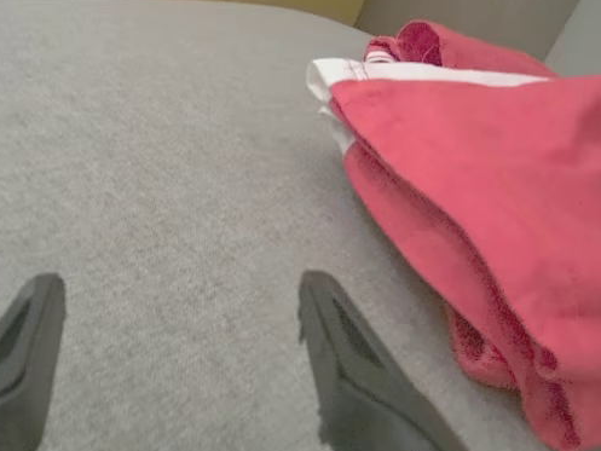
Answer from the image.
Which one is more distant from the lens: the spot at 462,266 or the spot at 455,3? the spot at 455,3
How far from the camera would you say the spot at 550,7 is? about 0.893 m
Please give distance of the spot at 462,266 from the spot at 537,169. about 0.044 m
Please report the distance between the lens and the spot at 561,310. about 0.164 m
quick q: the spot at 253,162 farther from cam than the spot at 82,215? yes
